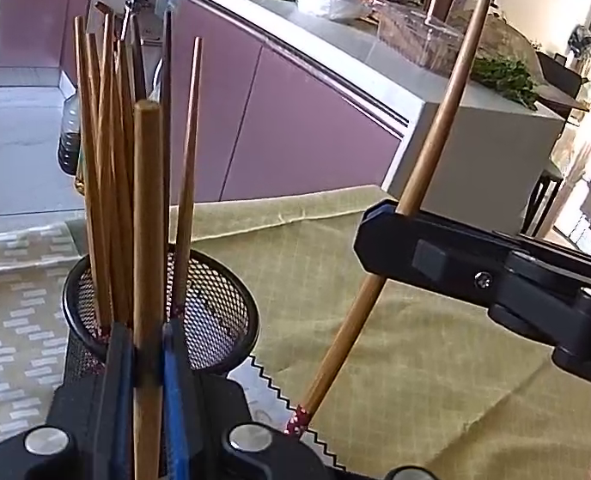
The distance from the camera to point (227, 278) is 25.8 centimetres.
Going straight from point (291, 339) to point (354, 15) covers 91.7 centimetres.
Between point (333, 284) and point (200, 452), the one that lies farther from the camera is point (333, 284).
